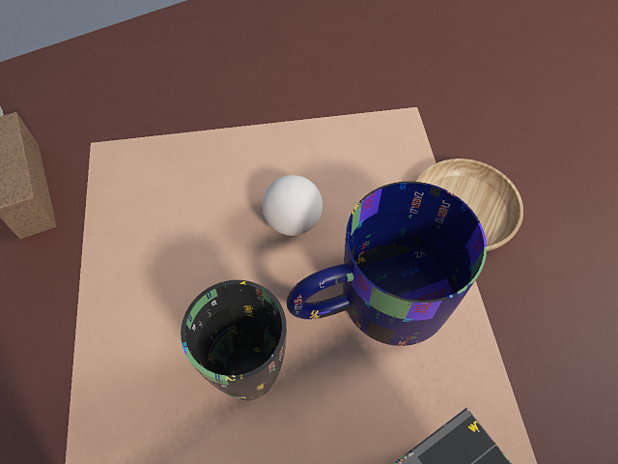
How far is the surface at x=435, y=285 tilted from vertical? 90°
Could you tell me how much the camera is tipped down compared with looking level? 59°
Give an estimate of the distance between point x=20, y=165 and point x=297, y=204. 7 in
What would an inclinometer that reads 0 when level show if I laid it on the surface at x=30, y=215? 90°
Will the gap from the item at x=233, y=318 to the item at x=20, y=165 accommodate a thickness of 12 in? No
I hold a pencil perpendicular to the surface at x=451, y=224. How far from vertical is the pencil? 89°
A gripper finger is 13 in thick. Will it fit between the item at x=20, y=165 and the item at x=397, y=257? No
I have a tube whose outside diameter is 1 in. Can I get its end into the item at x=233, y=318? Yes
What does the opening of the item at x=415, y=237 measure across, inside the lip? 3 in
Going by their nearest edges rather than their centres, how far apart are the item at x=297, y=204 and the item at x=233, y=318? 3 in
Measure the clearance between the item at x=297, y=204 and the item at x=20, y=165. 6 in
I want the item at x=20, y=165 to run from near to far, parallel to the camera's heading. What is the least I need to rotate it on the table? 23°
